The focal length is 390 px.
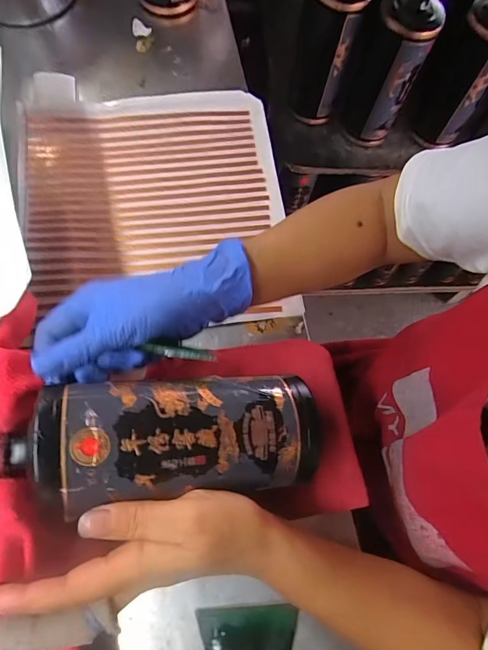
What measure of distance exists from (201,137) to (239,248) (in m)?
0.257

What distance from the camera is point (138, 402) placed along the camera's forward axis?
22.5cm

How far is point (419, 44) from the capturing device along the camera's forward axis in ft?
1.637

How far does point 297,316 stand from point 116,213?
0.745 feet

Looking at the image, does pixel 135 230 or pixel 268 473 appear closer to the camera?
pixel 268 473

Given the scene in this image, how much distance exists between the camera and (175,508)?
20.5 cm

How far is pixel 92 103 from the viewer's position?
19.55 inches

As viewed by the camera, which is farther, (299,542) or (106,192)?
(106,192)

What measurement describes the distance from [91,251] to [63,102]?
198mm

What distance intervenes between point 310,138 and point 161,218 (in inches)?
12.66

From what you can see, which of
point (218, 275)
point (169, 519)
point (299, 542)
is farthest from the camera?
point (218, 275)

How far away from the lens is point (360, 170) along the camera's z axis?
2.049 ft

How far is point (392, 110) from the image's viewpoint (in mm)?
579

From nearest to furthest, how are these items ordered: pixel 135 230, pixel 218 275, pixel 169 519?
pixel 169 519 < pixel 218 275 < pixel 135 230

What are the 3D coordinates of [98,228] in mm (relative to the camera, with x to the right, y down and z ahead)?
(-156, -102, 438)

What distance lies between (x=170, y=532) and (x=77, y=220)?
1.167ft

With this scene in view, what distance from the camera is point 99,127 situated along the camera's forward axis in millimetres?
486

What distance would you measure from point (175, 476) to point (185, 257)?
262mm

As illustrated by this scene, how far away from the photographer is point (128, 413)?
0.217 m

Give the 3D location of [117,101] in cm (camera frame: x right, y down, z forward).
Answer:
(-14.8, -26.0, 49.4)

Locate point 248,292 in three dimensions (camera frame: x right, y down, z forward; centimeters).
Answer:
(0.4, -2.3, 29.5)

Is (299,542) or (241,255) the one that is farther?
(241,255)

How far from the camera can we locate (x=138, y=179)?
0.461 metres
